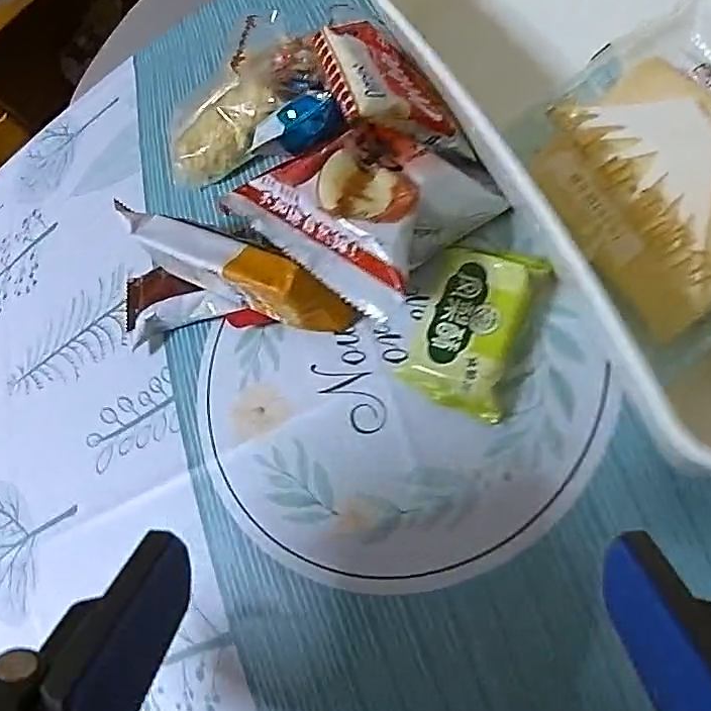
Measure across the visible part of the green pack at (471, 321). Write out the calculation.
True size ≈ 6.6 cm
Edge pixels: (444, 405), (494, 254)
Apparent size = √((494 - 444)² + (405 - 254)²) = 159 px
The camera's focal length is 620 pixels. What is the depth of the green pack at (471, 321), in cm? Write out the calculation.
Distance from the camera = focal length · true size / apparent size = 620 · 6.6 / 159 = 25.7 cm
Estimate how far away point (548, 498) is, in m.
0.234
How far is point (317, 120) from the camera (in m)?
0.272
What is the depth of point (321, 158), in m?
0.235
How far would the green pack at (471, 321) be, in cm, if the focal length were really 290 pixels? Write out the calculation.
Distance from the camera = focal length · true size / apparent size = 290 · 6.6 / 159 = 12.0 cm
